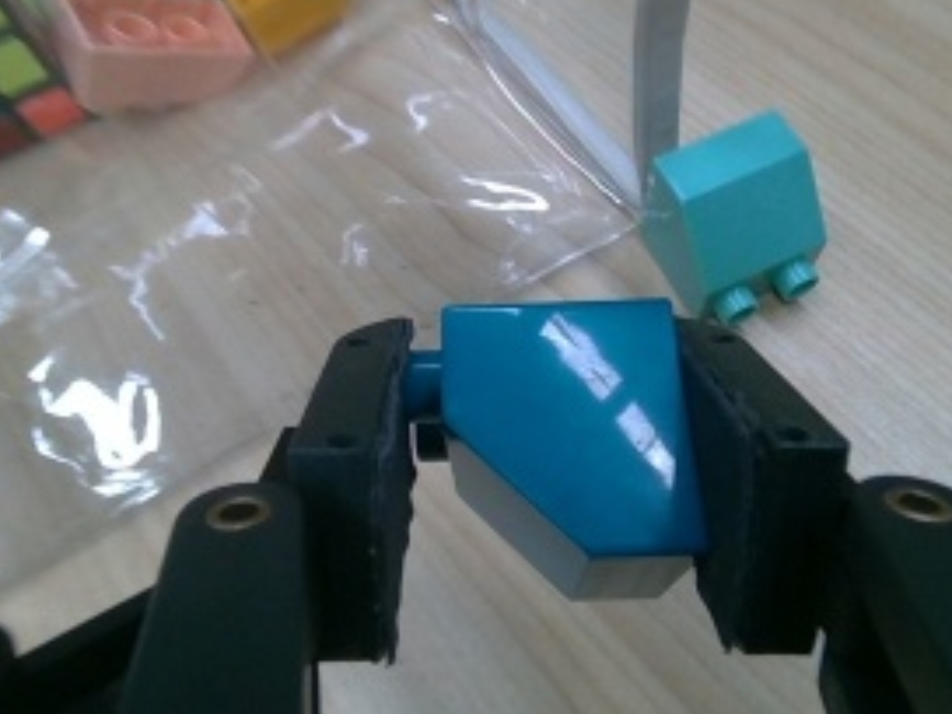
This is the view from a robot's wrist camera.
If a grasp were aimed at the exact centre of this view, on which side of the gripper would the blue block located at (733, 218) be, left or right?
Right.
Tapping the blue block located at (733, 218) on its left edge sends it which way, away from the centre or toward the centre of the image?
Away from the centre.
